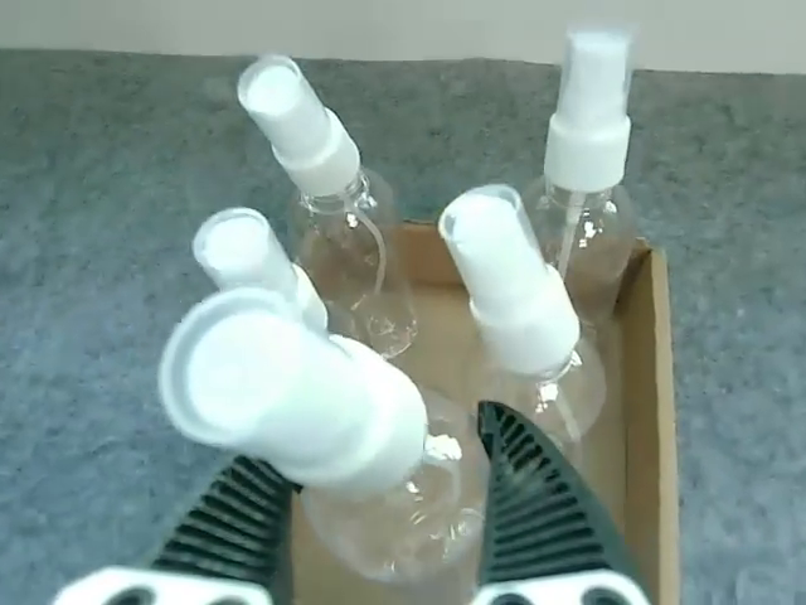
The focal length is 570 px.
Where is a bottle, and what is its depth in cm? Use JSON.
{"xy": [345, 221], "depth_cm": 18.9}
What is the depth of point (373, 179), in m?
0.195
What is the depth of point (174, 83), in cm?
39.2
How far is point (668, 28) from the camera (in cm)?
32.7
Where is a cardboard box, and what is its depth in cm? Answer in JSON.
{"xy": [631, 453], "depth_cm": 22.1}
